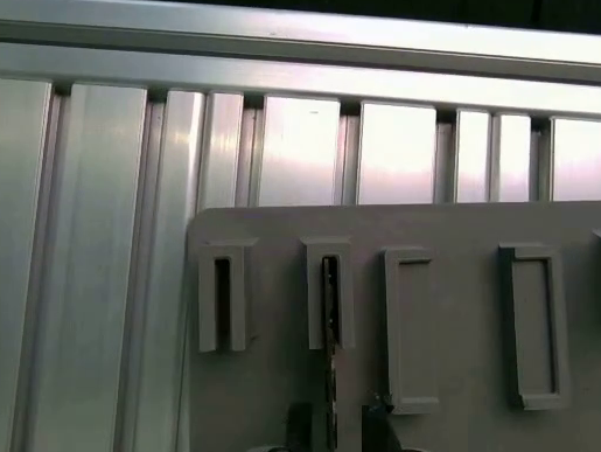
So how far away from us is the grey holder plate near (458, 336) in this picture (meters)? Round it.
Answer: 0.18 m.
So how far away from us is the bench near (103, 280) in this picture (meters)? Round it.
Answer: 0.18 m.
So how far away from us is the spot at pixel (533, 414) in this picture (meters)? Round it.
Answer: 0.18 m.
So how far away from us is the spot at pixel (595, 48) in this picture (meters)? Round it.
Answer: 0.19 m.
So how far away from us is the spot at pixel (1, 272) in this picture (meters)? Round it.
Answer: 0.18 m.
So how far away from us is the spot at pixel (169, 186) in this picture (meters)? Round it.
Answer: 0.18 m.
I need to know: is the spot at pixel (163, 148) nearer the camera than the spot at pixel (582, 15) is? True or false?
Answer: True.
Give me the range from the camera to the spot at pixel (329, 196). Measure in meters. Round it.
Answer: 0.19 m.
